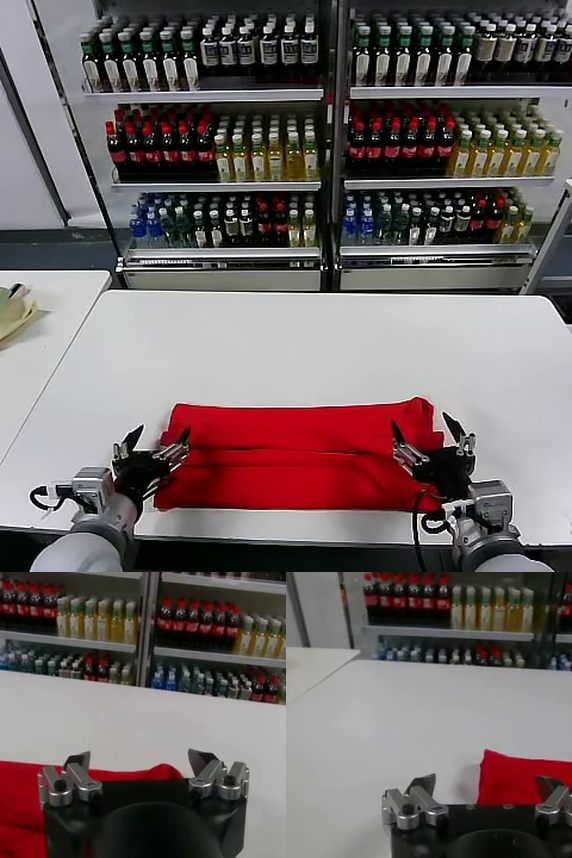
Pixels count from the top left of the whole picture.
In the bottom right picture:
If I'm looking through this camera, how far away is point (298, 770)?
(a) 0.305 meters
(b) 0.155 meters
a
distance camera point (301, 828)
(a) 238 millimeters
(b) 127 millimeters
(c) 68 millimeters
a
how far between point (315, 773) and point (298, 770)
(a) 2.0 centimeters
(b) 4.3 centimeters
a
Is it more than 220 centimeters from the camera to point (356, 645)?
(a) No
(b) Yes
a
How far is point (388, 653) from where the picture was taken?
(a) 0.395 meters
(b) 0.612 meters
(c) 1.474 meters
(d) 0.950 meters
c
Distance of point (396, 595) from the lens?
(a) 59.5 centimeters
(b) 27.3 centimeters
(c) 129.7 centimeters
c
